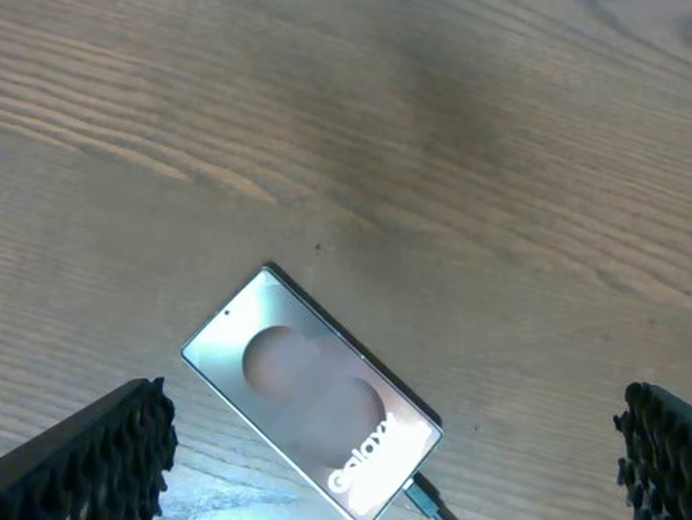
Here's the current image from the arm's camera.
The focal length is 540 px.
How close are the fingertips to the phone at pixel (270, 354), distance-wise?
A. 17.7 cm
B. 11.5 cm
C. 27.2 cm
Answer:
C
